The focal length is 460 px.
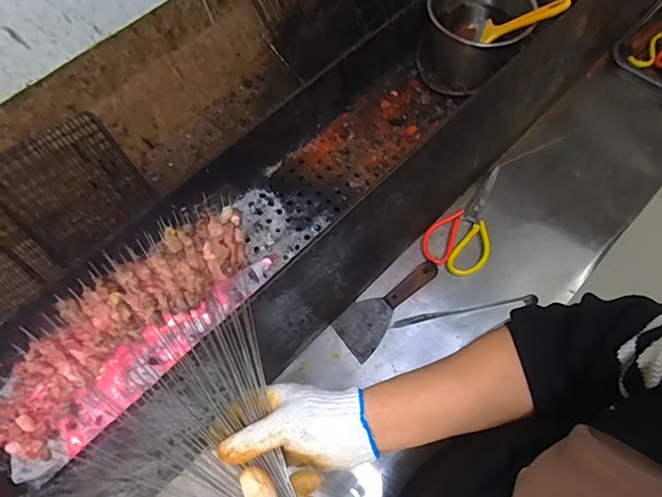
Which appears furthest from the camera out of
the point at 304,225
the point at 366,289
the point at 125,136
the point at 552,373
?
the point at 125,136

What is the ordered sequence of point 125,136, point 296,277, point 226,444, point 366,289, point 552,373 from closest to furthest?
point 552,373 → point 226,444 → point 296,277 → point 366,289 → point 125,136

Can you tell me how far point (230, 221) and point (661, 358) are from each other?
0.438 metres

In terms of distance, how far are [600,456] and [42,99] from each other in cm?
87.6

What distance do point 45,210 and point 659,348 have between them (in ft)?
2.641

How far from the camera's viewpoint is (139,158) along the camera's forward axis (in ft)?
3.013

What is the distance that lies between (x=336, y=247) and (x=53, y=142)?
444 mm

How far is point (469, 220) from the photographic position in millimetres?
798

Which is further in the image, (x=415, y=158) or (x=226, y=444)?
(x=415, y=158)

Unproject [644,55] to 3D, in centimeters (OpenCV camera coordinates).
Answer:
(71.9, -44.2, 99.2)

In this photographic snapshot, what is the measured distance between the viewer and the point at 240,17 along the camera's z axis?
927mm

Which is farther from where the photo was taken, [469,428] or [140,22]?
[140,22]

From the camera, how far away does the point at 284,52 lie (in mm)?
940

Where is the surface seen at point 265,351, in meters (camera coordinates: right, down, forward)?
(-0.096, 0.154, 0.693)

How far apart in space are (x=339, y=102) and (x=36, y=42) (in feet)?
1.491

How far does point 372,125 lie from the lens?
0.721 metres

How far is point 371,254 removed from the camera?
0.684m

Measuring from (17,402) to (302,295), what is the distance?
31.5 centimetres

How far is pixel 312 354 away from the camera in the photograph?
744 millimetres

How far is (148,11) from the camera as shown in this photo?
80.4cm

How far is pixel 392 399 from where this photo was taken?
41.5cm

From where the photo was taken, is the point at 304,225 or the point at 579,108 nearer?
the point at 304,225

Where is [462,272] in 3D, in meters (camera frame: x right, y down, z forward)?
(0.225, 0.041, 0.769)
